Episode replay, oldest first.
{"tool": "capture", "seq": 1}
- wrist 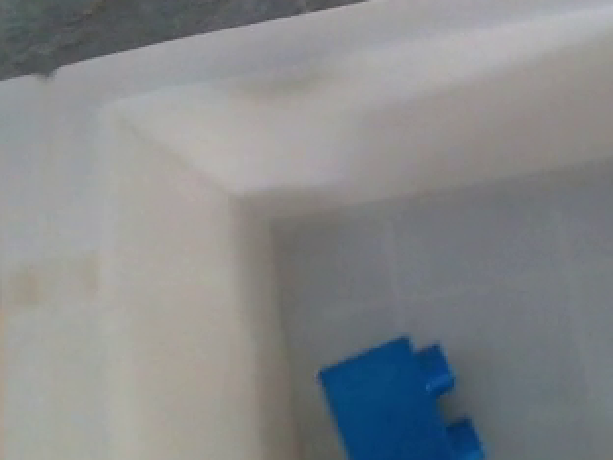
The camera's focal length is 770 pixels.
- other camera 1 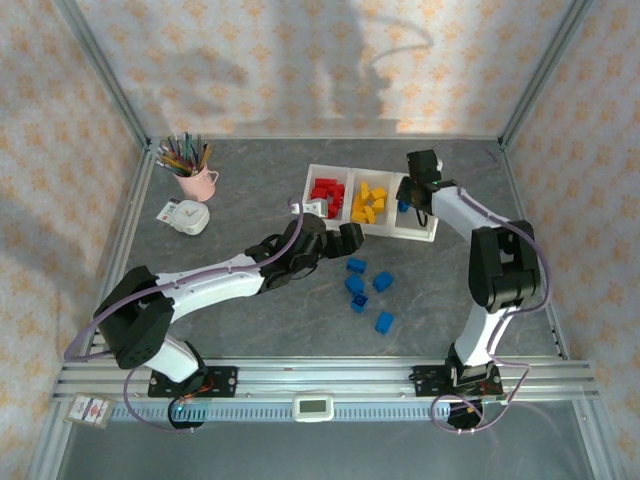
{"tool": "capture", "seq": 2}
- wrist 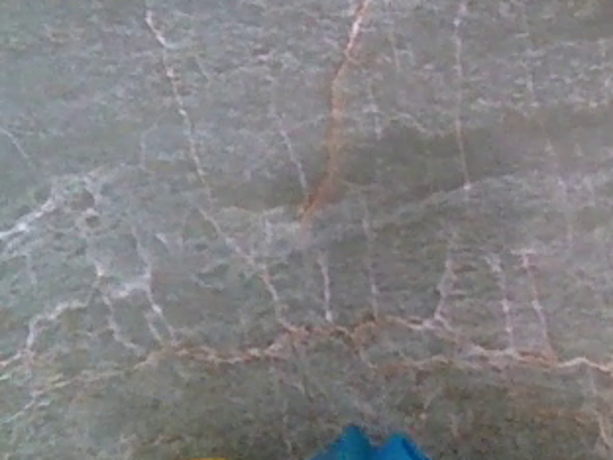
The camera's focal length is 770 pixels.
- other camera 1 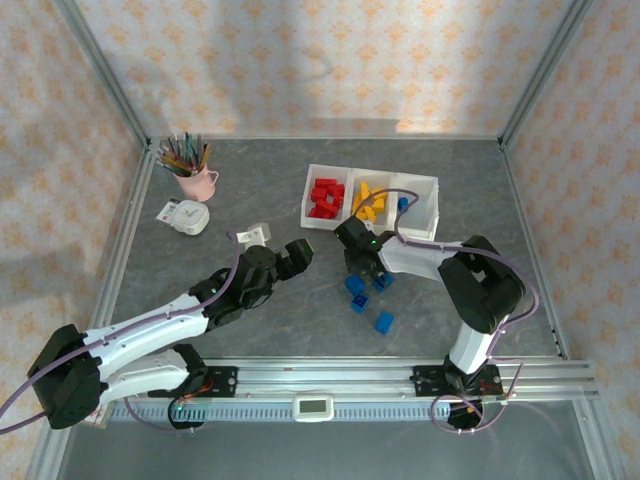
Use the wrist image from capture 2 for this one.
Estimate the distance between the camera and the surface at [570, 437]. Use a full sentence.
The surface at [570, 437] has a depth from the camera of 0.094 m.
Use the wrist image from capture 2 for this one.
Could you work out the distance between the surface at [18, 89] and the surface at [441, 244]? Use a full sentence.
As the crow flies, the surface at [18, 89] to the surface at [441, 244] is 0.056 m.
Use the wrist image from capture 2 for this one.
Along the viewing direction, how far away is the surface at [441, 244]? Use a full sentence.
The distance between the lens and the surface at [441, 244] is 0.096 m.
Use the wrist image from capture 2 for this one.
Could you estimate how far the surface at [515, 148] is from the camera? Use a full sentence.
The camera depth at the surface at [515, 148] is 0.095 m.
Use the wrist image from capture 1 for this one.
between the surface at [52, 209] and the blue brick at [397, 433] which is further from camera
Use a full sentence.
Between the surface at [52, 209] and the blue brick at [397, 433], the greater distance from the camera belongs to the blue brick at [397, 433].
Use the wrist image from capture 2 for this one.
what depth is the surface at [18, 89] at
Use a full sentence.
The surface at [18, 89] lies at roughly 0.102 m from the camera.
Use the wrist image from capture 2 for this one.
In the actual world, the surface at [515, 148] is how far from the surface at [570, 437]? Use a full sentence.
The straight-line distance between the surface at [515, 148] and the surface at [570, 437] is 0.038 m.
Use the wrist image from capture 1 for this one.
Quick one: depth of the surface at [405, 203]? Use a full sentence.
In camera coordinates, the surface at [405, 203] has a depth of 0.188 m.
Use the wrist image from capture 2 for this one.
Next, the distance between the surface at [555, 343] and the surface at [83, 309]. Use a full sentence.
As the crow flies, the surface at [555, 343] to the surface at [83, 309] is 0.059 m.
